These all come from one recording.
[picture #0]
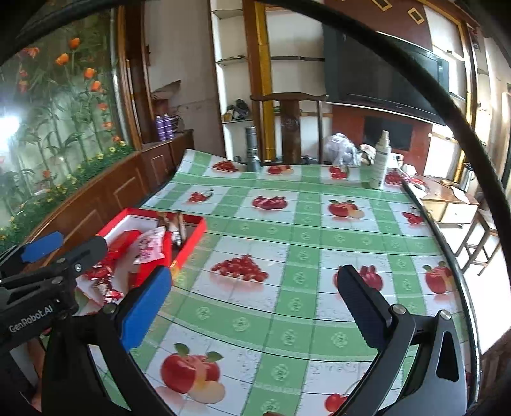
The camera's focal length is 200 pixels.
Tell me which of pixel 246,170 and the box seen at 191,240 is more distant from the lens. It's pixel 246,170.
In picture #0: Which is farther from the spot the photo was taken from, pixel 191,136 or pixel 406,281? pixel 191,136
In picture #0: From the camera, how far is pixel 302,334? Close to 21.3 centimeters.
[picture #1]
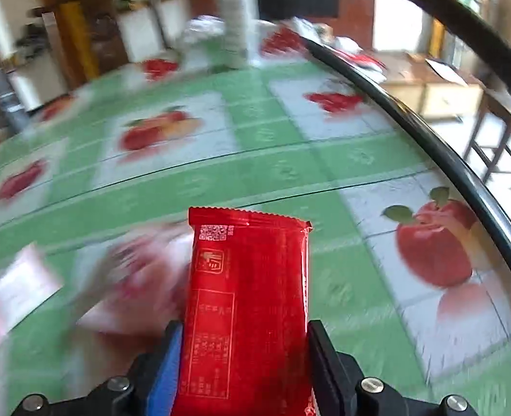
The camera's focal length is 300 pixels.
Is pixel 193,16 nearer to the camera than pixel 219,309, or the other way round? Should be pixel 219,309.
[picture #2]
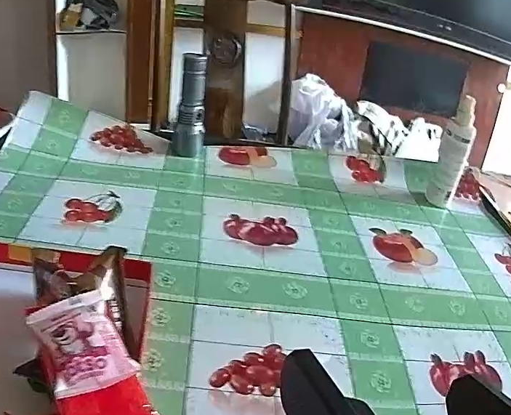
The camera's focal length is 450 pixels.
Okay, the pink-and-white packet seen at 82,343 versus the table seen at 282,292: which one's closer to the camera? The pink-and-white packet, I think.
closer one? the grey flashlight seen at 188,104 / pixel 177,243 Pixel 177,243 is closest.
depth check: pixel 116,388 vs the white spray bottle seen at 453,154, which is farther The more distant is the white spray bottle seen at 453,154.
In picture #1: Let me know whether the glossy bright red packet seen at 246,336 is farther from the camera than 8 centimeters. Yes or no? yes
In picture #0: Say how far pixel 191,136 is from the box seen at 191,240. It's about 161.3 centimeters.
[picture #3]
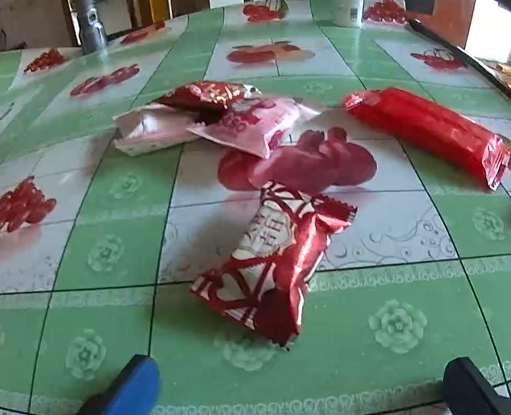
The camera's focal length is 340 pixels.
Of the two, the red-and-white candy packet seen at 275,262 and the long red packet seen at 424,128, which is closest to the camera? That's the red-and-white candy packet.
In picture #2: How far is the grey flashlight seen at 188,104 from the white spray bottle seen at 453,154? 39.8 centimeters
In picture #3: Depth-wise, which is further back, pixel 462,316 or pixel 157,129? Pixel 157,129 is the more distant one.
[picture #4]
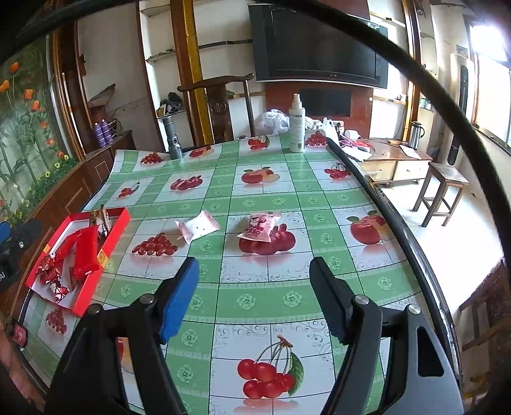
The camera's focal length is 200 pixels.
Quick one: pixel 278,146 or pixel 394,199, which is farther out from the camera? Pixel 394,199 is farther.
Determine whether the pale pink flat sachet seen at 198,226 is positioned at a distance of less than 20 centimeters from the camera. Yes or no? no
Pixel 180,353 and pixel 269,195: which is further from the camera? The farther one is pixel 269,195.
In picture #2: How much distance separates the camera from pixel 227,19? Around 113.4 centimeters.
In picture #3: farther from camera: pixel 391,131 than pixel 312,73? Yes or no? no
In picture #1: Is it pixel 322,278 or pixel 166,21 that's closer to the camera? The closer one is pixel 322,278.
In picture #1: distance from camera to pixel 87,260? 18.3 centimeters from the camera.
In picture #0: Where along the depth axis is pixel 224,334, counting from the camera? It's about 22.2 centimeters away.
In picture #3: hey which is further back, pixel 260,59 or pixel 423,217 That's pixel 260,59.
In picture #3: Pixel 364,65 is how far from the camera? 29.6 centimeters, roughly.
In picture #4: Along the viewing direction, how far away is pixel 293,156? I'd estimate 53.4 centimeters.
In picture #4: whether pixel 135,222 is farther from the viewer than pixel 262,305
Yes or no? yes
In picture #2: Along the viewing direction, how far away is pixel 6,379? About 26.6 centimeters.
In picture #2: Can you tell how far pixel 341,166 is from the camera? Roughly 70.2 centimeters from the viewpoint.
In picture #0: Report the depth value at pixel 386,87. Pixel 386,87 sits about 101.5 centimeters away.
